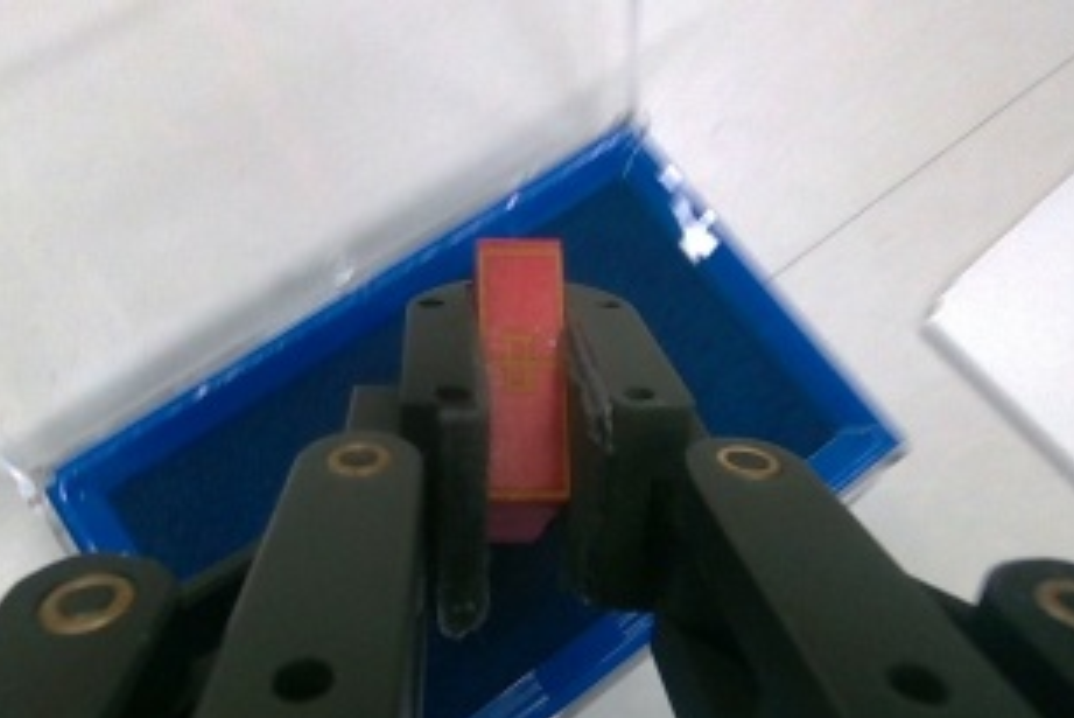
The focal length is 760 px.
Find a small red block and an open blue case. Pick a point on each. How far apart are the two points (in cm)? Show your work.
Small red block: pixel (519, 387), depth: about 10.4 cm
Open blue case: pixel (767, 376), depth: about 14.3 cm
Difference in the image plane: about 5.1 cm
Depth difference = 14.3 - 10.4 = 3.9 cm
Total distance = sqrt(difference in the image plane^2 + depth difference^2) = sqrt(5.1^2 + 3.9^2) = 6.4 cm
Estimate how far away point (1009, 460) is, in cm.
15.5
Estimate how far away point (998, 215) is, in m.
0.171
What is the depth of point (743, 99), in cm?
17.7
